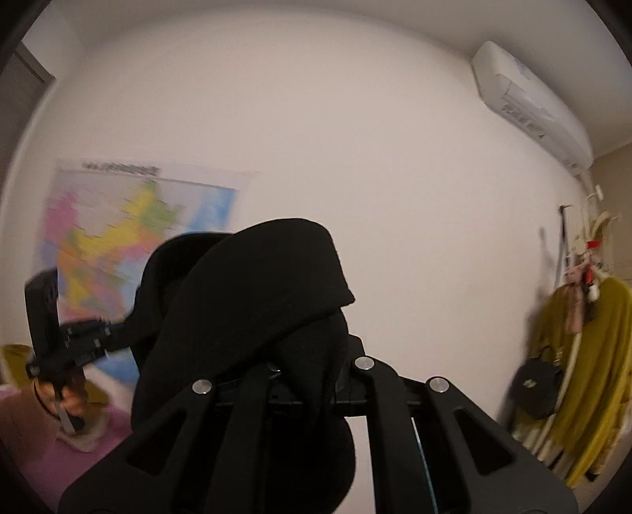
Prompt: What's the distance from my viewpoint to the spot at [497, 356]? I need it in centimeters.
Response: Roughly 53.2cm.

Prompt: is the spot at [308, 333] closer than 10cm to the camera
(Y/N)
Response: Y.

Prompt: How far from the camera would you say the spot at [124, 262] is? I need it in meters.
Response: Roughly 0.500m.

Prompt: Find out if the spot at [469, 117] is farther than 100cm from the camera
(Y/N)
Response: N.

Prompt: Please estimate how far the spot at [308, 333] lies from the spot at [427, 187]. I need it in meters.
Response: Roughly 0.558m.

